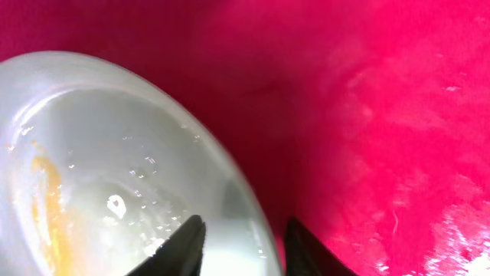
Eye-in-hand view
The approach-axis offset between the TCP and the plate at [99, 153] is 2.7 cm.
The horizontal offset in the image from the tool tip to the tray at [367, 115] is 4.1 cm to the right.
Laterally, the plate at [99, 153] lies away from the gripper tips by 6.5 cm to the left.
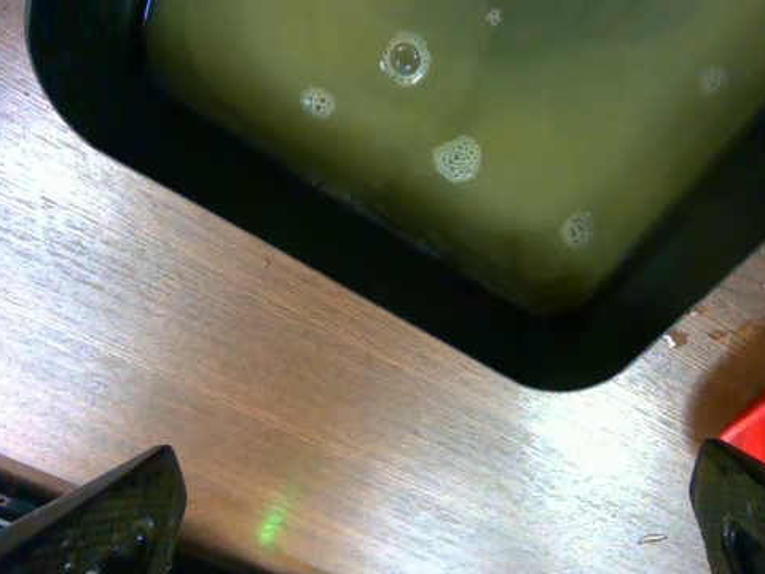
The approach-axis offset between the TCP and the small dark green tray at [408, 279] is 8.8 cm.
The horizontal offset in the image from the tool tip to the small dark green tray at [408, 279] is 1.1 cm to the left.
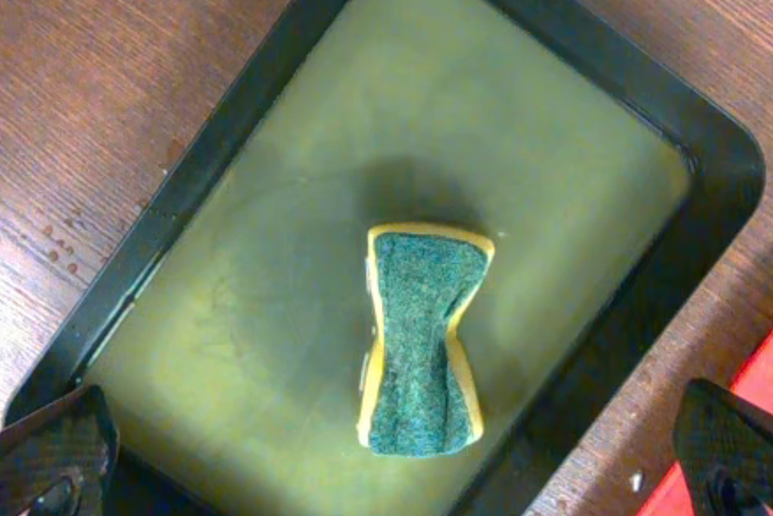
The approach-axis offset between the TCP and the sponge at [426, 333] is 11.2 cm.
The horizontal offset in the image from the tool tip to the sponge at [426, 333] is 1.1 cm to the right.
